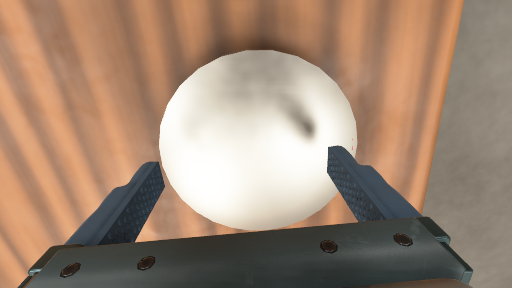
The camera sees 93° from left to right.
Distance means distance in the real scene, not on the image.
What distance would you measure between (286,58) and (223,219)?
14.7 centimetres

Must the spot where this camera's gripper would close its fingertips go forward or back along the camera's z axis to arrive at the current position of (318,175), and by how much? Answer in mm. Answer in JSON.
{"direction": "forward", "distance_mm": 38}

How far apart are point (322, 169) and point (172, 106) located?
12.7 centimetres

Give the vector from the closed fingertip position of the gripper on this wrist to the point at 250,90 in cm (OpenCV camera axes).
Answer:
(0.3, -5.3, 0.8)

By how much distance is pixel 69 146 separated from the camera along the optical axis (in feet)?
0.73

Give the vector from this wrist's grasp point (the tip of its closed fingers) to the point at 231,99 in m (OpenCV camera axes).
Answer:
(-0.010, -0.047, 0.010)

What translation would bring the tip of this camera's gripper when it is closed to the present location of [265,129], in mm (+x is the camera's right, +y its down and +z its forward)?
(15, -26, 20)

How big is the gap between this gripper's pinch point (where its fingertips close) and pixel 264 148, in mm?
32

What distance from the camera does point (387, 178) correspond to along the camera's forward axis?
0.25 metres

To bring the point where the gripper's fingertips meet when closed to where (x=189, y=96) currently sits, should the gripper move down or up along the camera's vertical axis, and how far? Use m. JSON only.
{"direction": "up", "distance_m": 0.050}

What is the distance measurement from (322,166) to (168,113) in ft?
0.42

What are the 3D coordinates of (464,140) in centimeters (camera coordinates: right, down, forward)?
(94.5, -1.6, 110.1)

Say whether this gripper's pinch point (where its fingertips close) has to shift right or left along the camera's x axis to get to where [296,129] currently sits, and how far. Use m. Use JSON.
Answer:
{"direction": "right", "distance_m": 0.038}

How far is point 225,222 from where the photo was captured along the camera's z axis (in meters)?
0.22

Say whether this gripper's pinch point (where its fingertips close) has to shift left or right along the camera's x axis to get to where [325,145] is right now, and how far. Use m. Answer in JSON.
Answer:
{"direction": "right", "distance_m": 0.062}

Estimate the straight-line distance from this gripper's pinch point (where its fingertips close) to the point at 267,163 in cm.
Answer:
3.6

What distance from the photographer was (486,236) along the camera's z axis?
52.77 inches

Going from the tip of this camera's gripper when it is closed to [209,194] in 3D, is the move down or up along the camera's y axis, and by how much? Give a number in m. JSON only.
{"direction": "down", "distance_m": 0.027}

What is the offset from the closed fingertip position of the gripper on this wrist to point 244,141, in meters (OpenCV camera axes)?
(-0.001, -0.017, 0.023)

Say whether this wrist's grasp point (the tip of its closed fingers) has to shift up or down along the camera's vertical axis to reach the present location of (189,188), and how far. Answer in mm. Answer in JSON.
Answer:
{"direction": "down", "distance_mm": 22}
